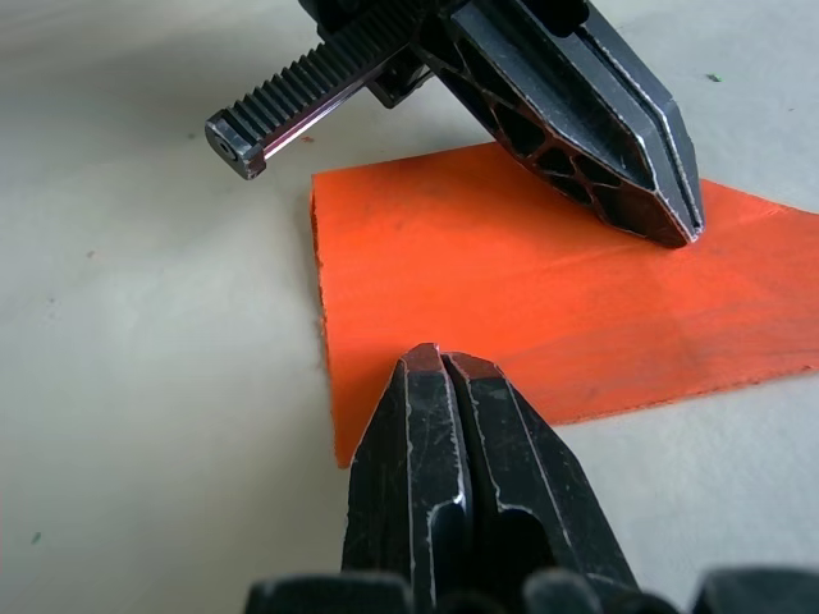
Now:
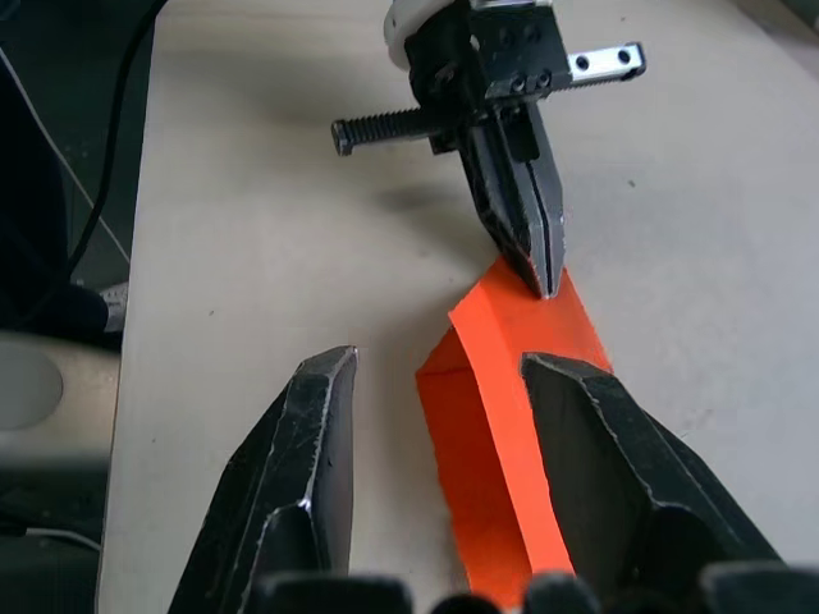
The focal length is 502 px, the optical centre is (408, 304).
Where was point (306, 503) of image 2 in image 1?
on the gripper
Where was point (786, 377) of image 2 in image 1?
out of view
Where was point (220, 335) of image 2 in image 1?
[100, 546]
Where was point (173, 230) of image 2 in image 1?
[13, 362]
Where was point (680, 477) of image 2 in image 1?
on the gripper
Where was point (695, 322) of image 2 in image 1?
out of view
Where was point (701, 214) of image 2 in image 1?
out of view
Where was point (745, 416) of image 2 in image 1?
out of view
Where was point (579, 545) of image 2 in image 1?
on the gripper
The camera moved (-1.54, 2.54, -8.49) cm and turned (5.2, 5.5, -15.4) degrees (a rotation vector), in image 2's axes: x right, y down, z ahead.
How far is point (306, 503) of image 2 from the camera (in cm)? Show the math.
In image 1: it moves with the camera, so can't triangulate
Depth ~ 5.8 cm
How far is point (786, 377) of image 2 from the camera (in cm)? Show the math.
In image 1: out of view, so can't triangulate
Depth ~ 17.5 cm
